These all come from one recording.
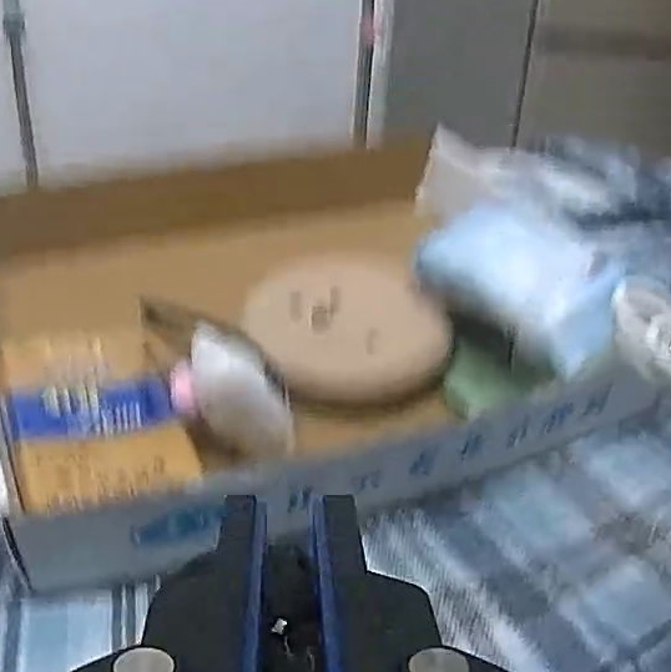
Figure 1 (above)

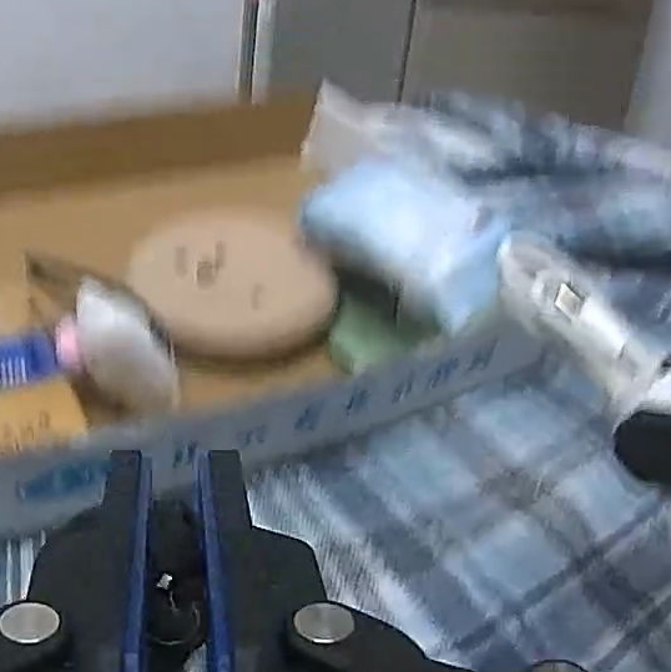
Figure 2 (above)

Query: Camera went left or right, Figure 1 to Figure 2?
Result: right
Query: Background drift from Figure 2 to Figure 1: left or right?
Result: right
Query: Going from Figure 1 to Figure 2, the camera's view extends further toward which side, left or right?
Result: right
